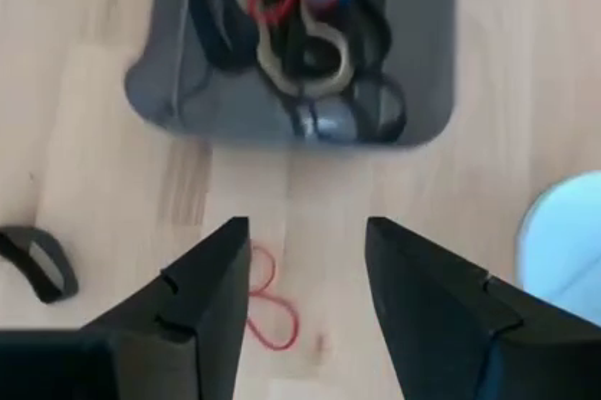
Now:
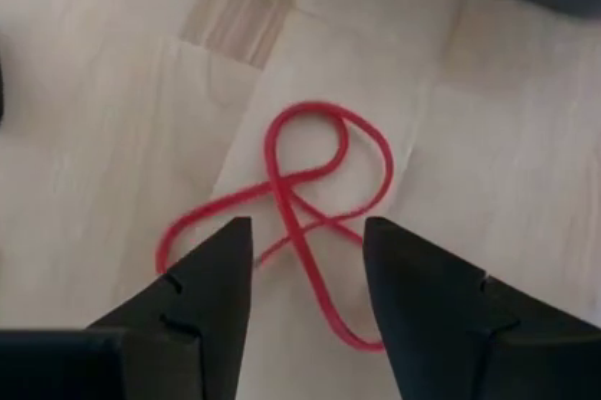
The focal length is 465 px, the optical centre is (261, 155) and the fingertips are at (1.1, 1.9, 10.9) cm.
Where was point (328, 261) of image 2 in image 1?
[255, 311]
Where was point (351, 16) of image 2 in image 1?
[237, 187]
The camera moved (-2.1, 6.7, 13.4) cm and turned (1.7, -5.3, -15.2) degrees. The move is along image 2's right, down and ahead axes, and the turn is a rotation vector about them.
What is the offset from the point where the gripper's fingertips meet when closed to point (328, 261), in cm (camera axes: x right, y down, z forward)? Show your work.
Match in image 1: (255, 311)
Lens distortion: small
Corrected for the turn = (255, 311) rotated by (-1.7, 5.3, 15.2) degrees = (255, 325)
Shift in x = 255 - 328 = -73 px
Pixels from centre = 255 - 261 = -6 px
Depth = (focal length · move right - pixels from centre · move ahead) / shift = (465 · (-2.1) - (-6) · 13.4) / (-73) = (-976.5 - (-80.4)) / (-73) = -896.1 / (-73) = 12.3 cm
Right of the camera = (x - centre x) · depth / focal length = (328 - 261) · 12.3 / 465 = 1.8 cm
Down from the camera = (y - centre y) · depth / focal length = (261 - 155) · 12.3 / 465 = 2.8 cm
Offset = (right, down, depth) - fingertips = (1.8, 2.8, 12.3) - (1.1, 1.9, 10.9) = (0.7, 0.9, 1.4) cm
Would closing now pinch that exact spot? maybe
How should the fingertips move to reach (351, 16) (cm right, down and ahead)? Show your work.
Match in image 1: (237, 187)
Lens distortion: small
Corrected for the turn = (237, 187) rotated by (-1.7, 5.3, 15.2) degrees = (270, 199)
Shift in y = 199 - 16 = 183 px
Pixels from centre = 199 - 155 = 44 px
Depth = (focal length · move down - pixels from centre · move ahead) / shift = (465 · 6.7 - 44 · 13.4) / 183 = (3115.5 - 589.6) / 183 = 2525.9 / 183 = 13.8 cm
Right of the camera = (x - centre x) · depth / focal length = (351 - 261) · 13.8 / 465 = 2.7 cm
Down from the camera = (y - centre y) · depth / focal length = (16 - 155) · 13.8 / 465 = -4.1 cm
Offset = (right, down, depth) - fingertips = (2.7, -4.1, 13.8) - (1.1, 1.9, 10.9) = (1.6, -6.0, 2.9) cm
Would closing now pinch that exact spot? no
